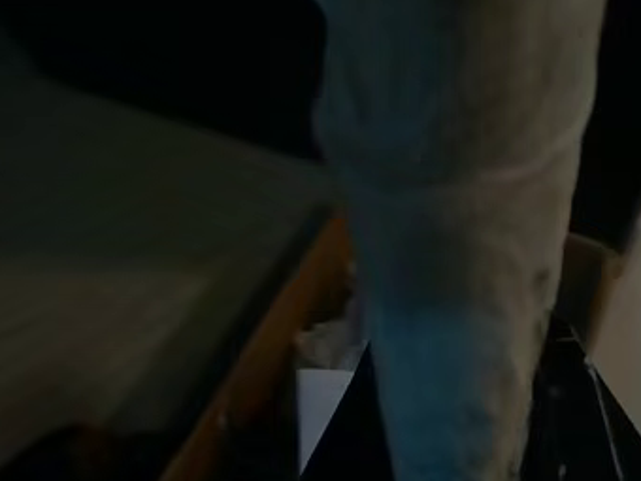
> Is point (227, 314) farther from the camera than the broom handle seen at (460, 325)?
Yes.
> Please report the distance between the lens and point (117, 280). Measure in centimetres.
That's 87.5 centimetres.
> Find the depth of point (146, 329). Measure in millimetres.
Looks like 833 millimetres.
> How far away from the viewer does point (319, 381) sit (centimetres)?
About 64.7 centimetres.
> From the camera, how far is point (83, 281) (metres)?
Roughly 0.879 metres.
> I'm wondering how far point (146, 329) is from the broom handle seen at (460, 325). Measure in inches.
About 31.7 inches.
